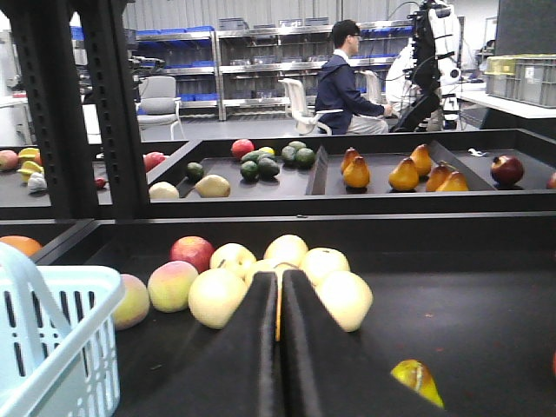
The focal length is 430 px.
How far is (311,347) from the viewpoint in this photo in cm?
7.8

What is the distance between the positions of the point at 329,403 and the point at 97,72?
0.844m

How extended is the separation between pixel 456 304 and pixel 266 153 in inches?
35.92

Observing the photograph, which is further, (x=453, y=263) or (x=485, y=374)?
(x=453, y=263)

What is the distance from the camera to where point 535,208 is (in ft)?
2.896

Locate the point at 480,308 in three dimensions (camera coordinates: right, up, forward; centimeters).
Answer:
(30.1, -16.5, 63.3)

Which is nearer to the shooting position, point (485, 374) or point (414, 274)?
point (485, 374)

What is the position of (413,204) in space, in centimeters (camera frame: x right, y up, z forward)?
(29.1, -1.8, 90.1)

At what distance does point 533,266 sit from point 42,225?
92.6 centimetres

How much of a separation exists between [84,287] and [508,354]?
51.1cm

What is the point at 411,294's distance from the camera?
679 millimetres

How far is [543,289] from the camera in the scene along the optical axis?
26.47 inches

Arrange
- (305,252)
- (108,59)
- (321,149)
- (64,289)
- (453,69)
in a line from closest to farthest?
1. (64,289)
2. (305,252)
3. (108,59)
4. (321,149)
5. (453,69)

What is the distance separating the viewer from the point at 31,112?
0.830 metres

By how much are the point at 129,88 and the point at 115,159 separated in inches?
5.75

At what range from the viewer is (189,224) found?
32.94 inches

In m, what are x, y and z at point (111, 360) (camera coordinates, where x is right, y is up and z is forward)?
(-0.170, -0.172, 0.453)

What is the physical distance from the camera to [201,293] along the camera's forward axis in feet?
1.955

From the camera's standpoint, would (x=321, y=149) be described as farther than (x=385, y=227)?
Yes

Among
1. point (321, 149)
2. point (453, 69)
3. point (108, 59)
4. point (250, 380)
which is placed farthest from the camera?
point (453, 69)

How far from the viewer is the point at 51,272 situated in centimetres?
47.9

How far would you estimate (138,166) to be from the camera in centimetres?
89.2

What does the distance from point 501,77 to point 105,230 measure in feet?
7.668
